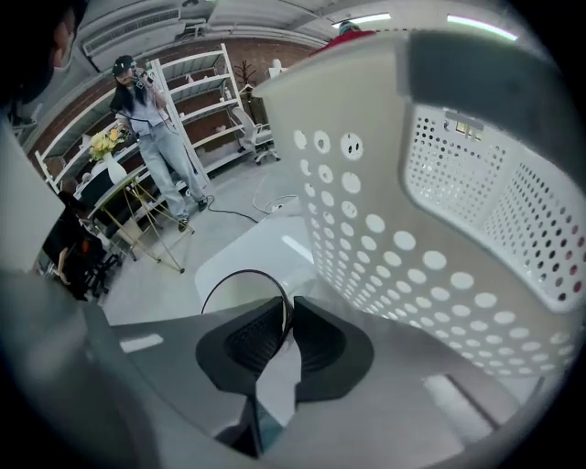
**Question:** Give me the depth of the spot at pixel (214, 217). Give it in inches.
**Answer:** 47.8 inches

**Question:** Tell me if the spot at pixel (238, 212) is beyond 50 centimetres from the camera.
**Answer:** yes

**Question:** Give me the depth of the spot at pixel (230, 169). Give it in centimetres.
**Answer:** 214.4 centimetres

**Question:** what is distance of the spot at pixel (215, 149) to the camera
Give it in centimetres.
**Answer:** 229.5 centimetres

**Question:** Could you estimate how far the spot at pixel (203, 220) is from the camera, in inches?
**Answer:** 48.3 inches

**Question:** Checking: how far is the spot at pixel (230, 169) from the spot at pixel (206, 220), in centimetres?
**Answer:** 135.6 centimetres

